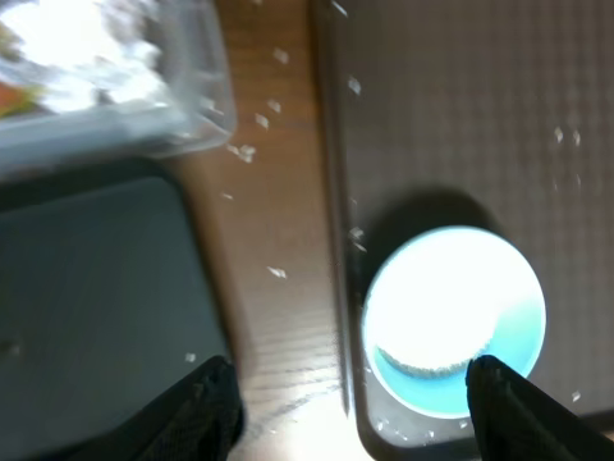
What's the distance to pixel (62, 33) from the camera position?
A. 5.1 in B. 18.4 in C. 9.7 in D. 35.0 in

C

Pixel (389, 218) is how far from the camera?
A. 100.2 in B. 11.5 in C. 48.7 in D. 23.6 in

B

distance camera pixel (609, 351)
A. 12.2 in B. 6.1 in

A

What's the distance from my viewpoint to pixel (360, 246)?
A. 11.5 in B. 19.2 in

A

